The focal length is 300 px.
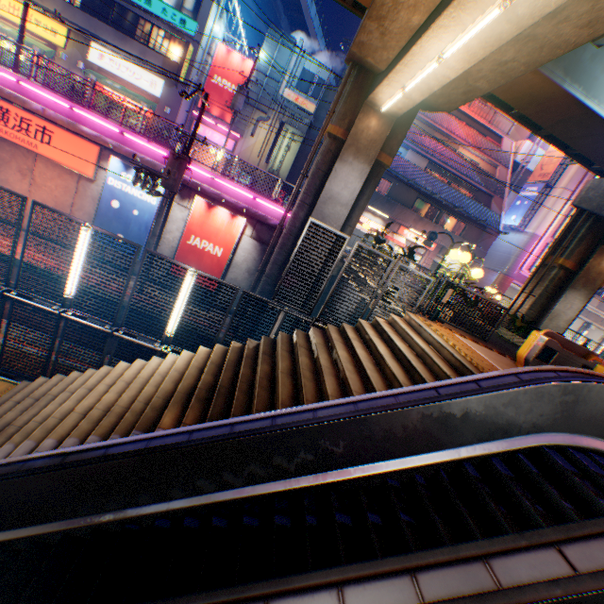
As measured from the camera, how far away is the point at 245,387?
6.11 meters

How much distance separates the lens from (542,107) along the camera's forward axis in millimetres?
10203

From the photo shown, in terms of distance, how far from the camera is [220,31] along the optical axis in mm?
23734

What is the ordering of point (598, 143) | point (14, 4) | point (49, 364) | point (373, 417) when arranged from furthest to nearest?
point (14, 4) > point (598, 143) > point (49, 364) > point (373, 417)

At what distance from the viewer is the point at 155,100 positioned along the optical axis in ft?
78.6

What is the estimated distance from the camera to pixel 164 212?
1600 cm

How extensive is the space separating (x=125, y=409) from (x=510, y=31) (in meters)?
11.1

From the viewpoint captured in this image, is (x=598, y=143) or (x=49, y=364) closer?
(x=49, y=364)

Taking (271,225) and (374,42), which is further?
(271,225)

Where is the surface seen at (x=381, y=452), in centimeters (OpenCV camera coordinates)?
(107, 201, 404)

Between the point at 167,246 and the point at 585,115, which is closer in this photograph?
the point at 585,115

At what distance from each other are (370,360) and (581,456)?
135 inches

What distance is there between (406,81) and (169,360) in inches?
440

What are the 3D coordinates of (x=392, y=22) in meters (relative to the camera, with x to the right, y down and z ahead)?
(2.54, -7.90, 8.52)

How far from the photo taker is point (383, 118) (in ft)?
42.2

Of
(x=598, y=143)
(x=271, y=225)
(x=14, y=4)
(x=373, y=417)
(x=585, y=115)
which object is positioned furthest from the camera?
(x=14, y=4)

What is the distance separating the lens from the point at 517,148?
31.6m

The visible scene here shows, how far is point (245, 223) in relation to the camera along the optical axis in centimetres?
1642

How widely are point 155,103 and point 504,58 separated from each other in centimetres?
2498

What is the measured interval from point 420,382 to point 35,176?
19.7 meters

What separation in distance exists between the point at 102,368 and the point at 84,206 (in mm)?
11859

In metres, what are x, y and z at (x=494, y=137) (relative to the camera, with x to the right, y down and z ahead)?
(20.18, -17.31, 31.73)

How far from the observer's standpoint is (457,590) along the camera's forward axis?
214 cm
